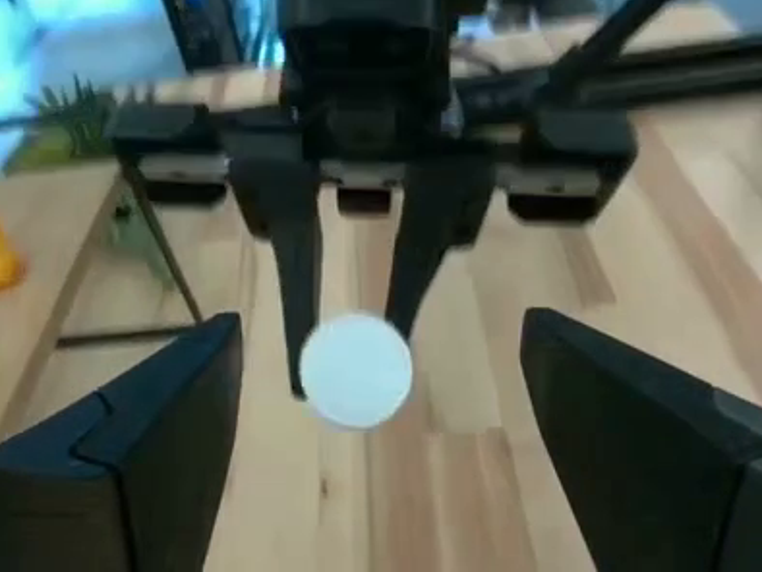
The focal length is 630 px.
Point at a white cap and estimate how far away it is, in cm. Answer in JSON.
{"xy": [352, 356], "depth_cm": 15.1}
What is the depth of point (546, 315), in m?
0.101
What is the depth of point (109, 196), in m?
0.326
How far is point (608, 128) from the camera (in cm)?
20.7
